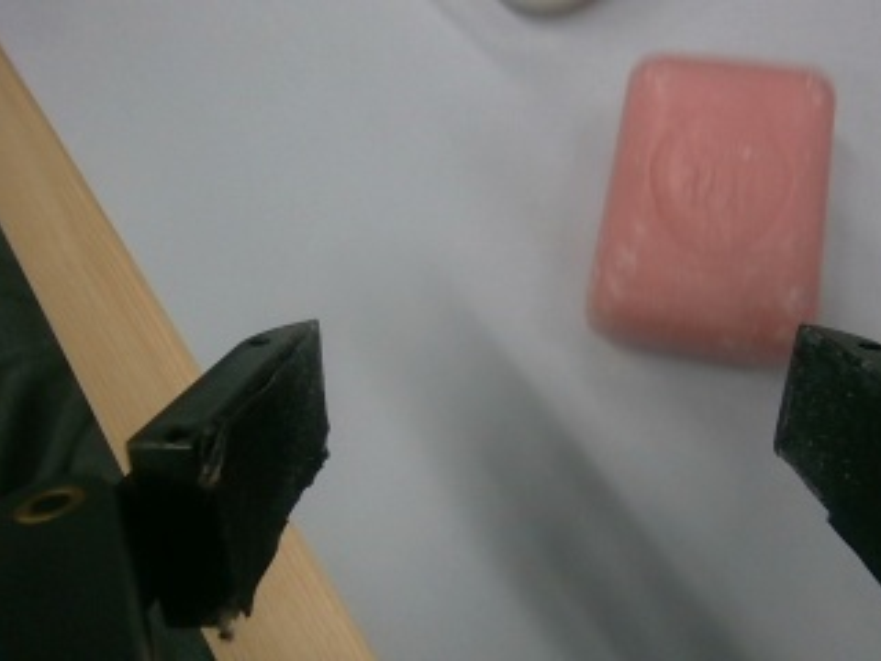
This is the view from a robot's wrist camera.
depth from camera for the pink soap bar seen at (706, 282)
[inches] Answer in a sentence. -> The pink soap bar seen at (706, 282) has a depth from the camera of 5.5 in.
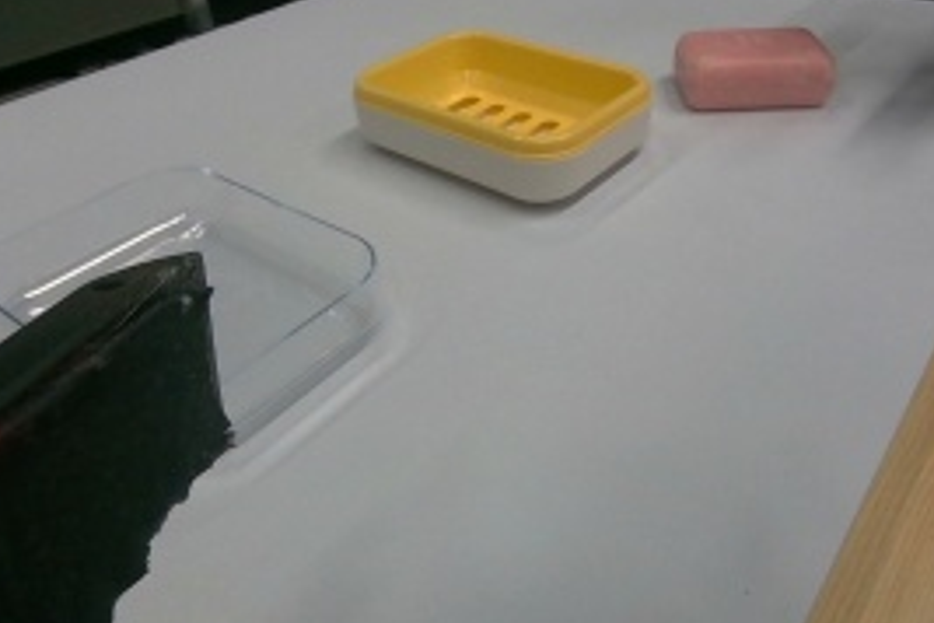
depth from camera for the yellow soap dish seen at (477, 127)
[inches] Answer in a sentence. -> The yellow soap dish seen at (477, 127) has a depth from the camera of 12.8 in.
